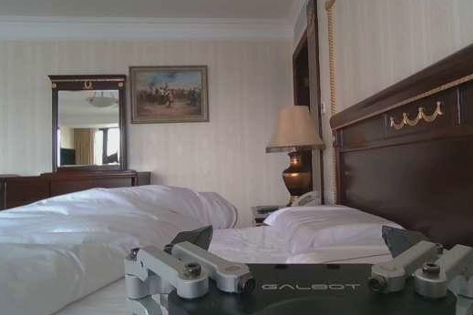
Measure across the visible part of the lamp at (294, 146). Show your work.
True span ≈ 55.1 cm
Endpoints: (279, 112), (310, 182)
Span in the image = √((310 − 279)² + (182 − 112)²) = 77 px
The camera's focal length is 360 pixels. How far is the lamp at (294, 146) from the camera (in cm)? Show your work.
Depth = focal length × true span / span in the image = 360 × 55.1 / 77 = 257.6 cm
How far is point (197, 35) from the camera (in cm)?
381.3
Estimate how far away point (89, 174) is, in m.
3.181
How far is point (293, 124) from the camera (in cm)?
250.4
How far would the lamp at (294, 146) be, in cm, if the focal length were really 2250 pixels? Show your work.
Depth = focal length × true span / span in the image = 2250 × 55.1 / 77 = 1610.1 cm
